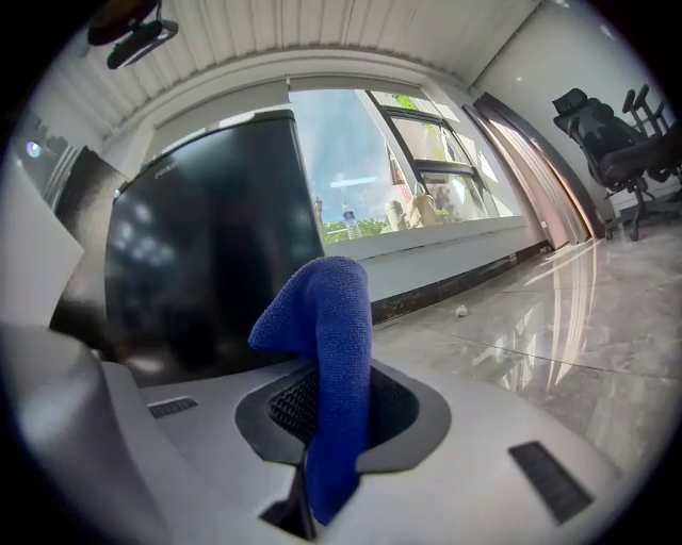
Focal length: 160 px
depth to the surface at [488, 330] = 31 centimetres.
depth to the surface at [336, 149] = 118 centimetres.
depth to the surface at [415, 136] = 137 centimetres.
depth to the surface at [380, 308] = 69 centimetres.
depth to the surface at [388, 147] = 126 centimetres.
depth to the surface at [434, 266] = 75 centimetres.
